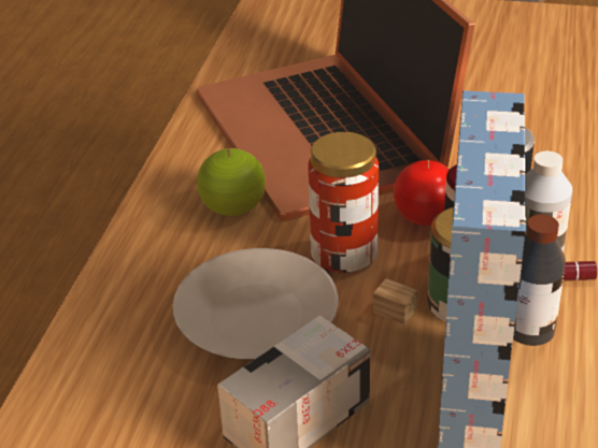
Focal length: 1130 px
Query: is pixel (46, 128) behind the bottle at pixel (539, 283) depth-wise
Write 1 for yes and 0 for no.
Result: 1
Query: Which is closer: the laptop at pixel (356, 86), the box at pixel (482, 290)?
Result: The box.
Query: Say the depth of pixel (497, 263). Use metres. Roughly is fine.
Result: 0.8 meters.
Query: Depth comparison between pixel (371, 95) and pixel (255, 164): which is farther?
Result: Pixel (371, 95).
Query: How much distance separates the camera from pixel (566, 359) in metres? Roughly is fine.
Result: 1.2 meters.
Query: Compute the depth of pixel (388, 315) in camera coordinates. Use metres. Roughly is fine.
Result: 1.2 meters.
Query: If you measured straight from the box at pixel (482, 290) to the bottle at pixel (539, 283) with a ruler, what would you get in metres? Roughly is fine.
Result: 0.3 meters.
